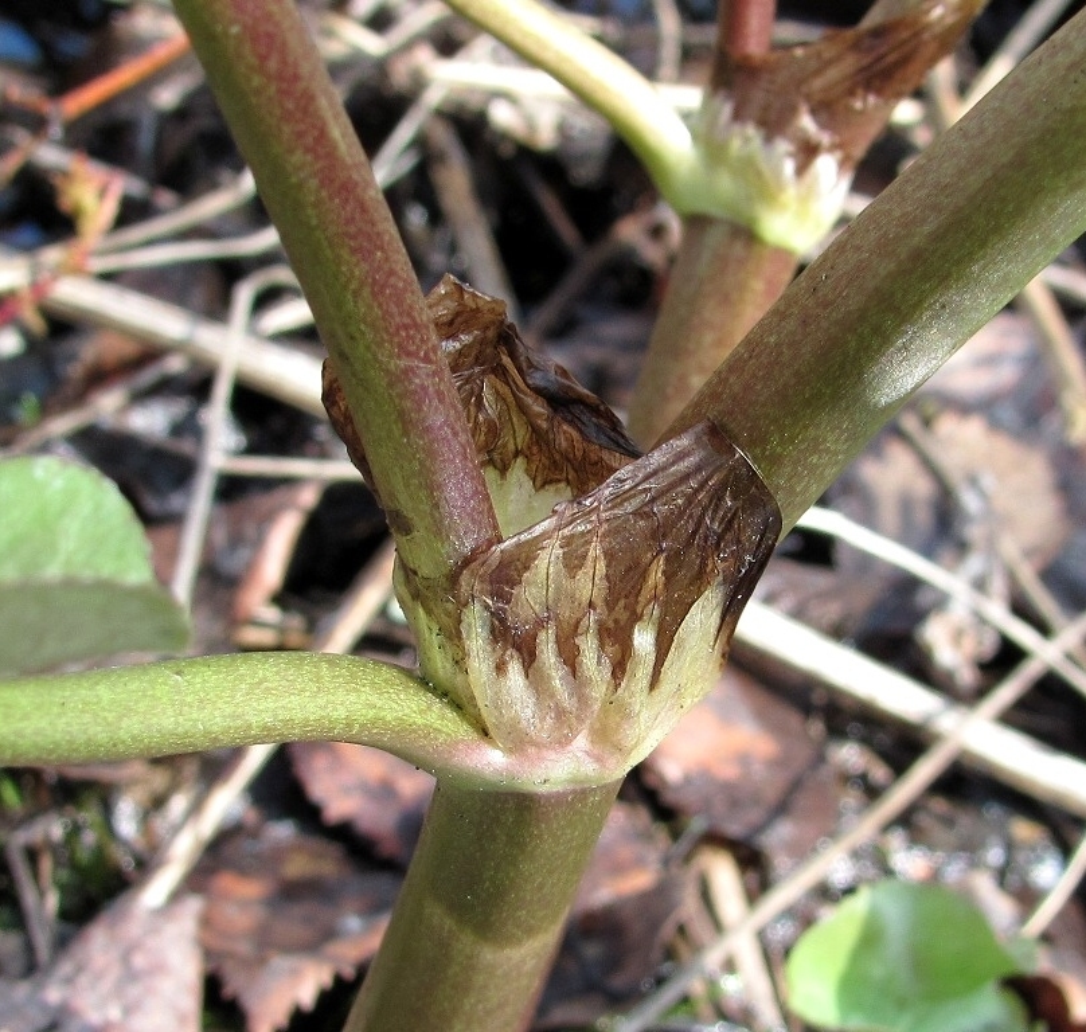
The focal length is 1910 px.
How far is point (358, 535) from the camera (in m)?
0.121
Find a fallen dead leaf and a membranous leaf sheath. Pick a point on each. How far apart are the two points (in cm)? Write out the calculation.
Fallen dead leaf: at (733, 757), depth ≈ 11.1 cm
Membranous leaf sheath: at (583, 561), depth ≈ 5.8 cm
Difference across the image ≈ 1.6 cm
Depth difference = 11.1 − 5.8 = 5.3 cm
Straight-line distance = √(difference across the image² + depth difference²) = √(1.6² + 5.3²) = 5.5 cm
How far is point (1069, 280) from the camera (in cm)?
13.8
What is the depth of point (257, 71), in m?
0.053
